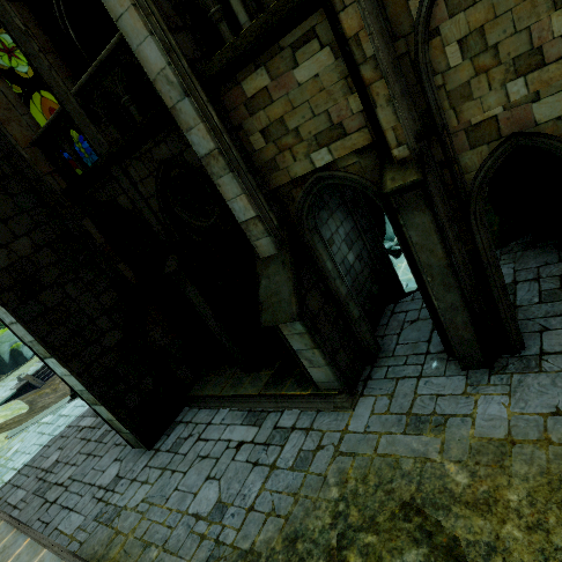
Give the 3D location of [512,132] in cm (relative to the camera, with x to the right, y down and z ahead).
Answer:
(309, -196, 482)

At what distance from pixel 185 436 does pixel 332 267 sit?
6.26 meters

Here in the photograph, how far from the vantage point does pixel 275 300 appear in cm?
727

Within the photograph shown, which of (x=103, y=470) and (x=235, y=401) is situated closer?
(x=235, y=401)

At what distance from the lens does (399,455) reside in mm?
6089

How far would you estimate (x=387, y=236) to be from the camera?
19.7 metres

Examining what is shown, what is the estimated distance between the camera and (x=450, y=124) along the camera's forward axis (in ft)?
16.9

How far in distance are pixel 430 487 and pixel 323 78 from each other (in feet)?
20.9

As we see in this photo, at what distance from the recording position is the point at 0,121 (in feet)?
30.8

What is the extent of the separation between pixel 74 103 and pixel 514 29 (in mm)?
7969

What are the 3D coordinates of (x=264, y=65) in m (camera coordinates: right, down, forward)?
(-0.22, -3.29, 5.93)

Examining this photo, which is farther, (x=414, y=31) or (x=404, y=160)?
(x=404, y=160)

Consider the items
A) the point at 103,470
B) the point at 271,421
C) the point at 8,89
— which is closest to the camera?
the point at 271,421

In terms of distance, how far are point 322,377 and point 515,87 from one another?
607 centimetres

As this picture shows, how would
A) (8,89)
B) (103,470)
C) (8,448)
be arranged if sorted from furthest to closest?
1. (8,448)
2. (103,470)
3. (8,89)

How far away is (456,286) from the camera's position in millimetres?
6021

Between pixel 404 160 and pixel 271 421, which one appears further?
pixel 271 421

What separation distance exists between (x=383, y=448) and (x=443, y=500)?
1.43 metres

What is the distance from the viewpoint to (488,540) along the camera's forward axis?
4360 mm

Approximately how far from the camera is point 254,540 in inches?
244

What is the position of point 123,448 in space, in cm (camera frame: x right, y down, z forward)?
(-474, 511, 1134)

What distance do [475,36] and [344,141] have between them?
213 cm

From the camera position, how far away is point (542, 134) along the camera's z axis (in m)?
4.63
